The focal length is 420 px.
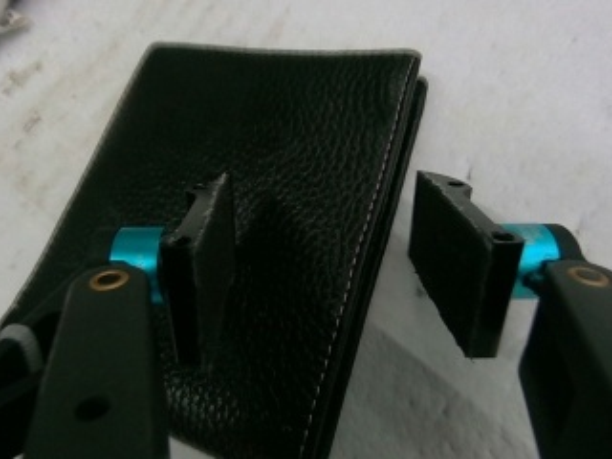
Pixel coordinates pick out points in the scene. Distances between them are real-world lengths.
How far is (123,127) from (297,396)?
0.343ft

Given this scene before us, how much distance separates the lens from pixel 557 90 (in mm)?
115

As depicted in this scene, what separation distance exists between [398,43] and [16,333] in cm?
12.8

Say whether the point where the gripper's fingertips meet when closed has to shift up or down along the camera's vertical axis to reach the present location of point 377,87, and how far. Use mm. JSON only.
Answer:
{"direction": "up", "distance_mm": 45}

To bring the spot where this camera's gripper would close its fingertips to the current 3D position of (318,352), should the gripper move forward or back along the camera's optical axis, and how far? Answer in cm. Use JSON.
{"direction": "back", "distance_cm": 2.0}

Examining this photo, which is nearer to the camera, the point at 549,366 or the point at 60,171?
the point at 549,366

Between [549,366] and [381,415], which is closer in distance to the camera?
[549,366]

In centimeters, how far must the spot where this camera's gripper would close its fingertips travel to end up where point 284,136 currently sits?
3.4

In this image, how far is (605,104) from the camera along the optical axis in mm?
110

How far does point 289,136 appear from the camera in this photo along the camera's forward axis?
0.115 m

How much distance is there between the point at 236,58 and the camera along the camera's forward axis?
0.137 metres

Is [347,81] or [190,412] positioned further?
[347,81]

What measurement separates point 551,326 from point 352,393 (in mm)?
48

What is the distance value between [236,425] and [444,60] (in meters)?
0.116

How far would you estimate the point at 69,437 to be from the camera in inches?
1.64

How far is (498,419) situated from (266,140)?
0.088 metres

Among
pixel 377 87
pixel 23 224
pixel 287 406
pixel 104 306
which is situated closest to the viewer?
pixel 104 306

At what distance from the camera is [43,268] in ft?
0.402

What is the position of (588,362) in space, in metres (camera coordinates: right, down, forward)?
(0.036, 0.017, 0.054)

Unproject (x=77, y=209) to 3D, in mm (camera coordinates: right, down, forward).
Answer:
(-72, -6, 128)

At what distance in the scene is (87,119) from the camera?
155 mm

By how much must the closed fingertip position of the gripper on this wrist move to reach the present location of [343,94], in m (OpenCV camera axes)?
(0.006, -0.044, 0.003)

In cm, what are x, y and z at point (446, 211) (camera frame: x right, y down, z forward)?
(2.7, -0.4, 8.2)

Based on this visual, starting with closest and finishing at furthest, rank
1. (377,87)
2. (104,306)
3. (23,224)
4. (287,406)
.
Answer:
(104,306)
(287,406)
(377,87)
(23,224)

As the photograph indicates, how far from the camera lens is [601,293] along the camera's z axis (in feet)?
0.209

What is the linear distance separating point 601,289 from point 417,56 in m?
0.087

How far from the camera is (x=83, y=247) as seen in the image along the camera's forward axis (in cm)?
12.0
